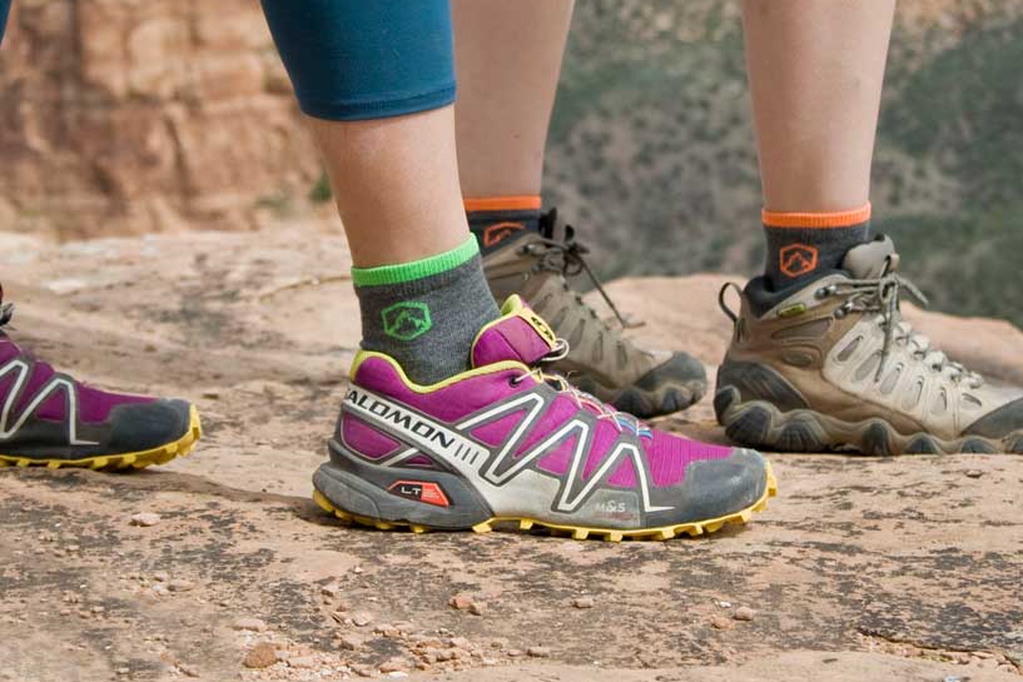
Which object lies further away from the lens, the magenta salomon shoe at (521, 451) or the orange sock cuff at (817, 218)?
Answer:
Looks like the orange sock cuff.
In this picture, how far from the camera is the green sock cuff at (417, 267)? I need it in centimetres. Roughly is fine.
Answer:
153 centimetres.
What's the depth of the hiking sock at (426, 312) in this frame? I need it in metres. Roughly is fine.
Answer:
Close to 1.54 metres.
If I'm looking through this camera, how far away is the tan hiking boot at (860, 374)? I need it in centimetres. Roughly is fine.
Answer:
188 centimetres, roughly.
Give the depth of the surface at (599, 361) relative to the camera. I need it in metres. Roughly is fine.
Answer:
Somewhere near 1.97 metres.
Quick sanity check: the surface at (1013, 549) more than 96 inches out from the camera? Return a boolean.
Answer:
false
